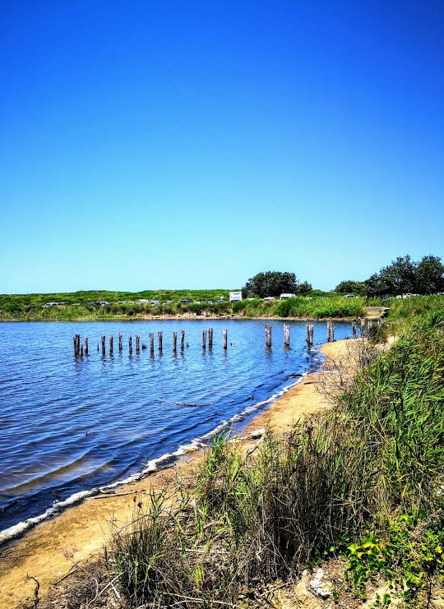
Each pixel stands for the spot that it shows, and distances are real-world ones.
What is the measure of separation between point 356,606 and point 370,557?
1.53 feet

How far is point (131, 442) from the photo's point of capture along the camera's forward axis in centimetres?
1235

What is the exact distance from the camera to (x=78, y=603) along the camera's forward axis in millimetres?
4466

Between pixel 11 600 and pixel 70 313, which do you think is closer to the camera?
pixel 11 600

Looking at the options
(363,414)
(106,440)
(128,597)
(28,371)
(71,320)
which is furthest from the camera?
(71,320)

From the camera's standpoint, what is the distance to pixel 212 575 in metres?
4.42

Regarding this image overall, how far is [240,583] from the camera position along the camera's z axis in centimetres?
455

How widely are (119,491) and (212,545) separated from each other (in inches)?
169

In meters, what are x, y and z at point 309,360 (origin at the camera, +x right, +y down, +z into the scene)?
(5.84, 3.74, 29.94)

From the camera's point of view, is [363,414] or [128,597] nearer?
[128,597]

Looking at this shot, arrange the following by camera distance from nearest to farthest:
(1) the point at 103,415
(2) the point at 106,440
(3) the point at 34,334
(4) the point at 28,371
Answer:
(2) the point at 106,440
(1) the point at 103,415
(4) the point at 28,371
(3) the point at 34,334

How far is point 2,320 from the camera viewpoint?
77.2 metres

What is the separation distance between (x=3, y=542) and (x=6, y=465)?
3.90 m

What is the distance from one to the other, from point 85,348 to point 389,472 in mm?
34018

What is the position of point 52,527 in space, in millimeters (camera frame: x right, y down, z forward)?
(-2825, 3713, 7472)

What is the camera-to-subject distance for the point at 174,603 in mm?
4088

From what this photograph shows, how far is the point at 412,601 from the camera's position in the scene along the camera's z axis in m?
3.99

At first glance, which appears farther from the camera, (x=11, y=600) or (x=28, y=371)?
(x=28, y=371)

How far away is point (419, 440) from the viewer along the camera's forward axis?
19.6ft

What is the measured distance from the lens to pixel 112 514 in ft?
25.2

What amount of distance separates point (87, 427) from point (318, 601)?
10.9 metres

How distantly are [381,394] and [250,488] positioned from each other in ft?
11.4

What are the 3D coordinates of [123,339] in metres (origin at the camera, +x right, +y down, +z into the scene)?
(-10.29, 3.65, 47.05)
